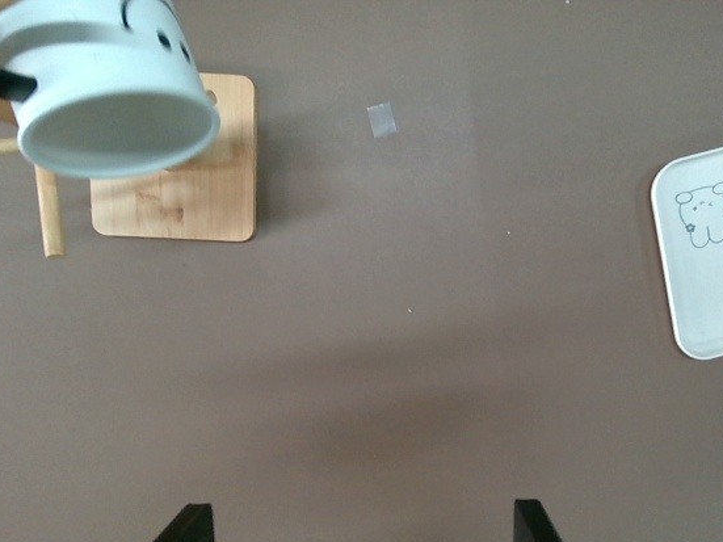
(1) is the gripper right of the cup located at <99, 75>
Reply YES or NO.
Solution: YES.
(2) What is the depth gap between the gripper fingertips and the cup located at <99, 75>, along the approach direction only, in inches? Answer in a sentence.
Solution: Moving straight along its axis, the tool tip reaches the level of the cup located at <99, 75> after 2.8 inches.
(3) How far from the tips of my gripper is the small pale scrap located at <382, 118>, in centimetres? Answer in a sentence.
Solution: The small pale scrap located at <382, 118> lies roughly 43.7 centimetres from the fingertips.
